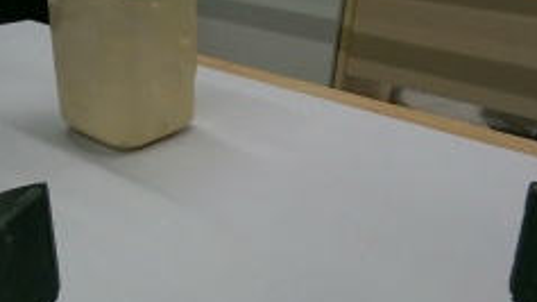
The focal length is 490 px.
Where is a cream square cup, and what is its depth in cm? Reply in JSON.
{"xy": [123, 28], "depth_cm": 30.0}
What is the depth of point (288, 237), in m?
0.267
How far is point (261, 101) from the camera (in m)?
0.452
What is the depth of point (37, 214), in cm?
8.8
